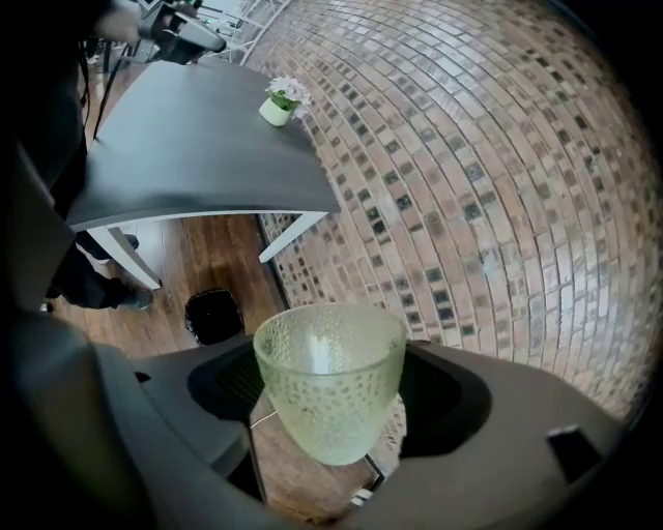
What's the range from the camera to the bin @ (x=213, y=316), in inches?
26
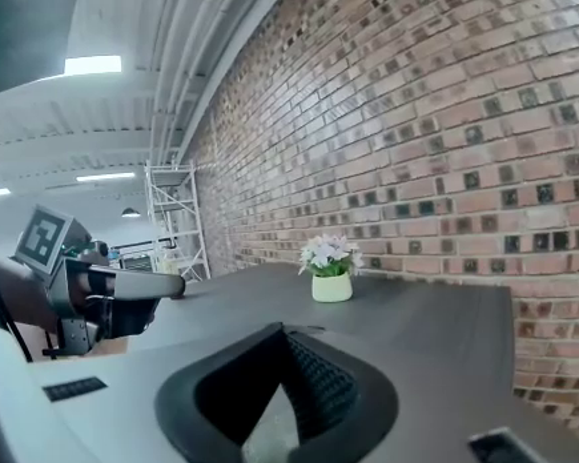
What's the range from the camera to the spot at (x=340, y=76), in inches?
26
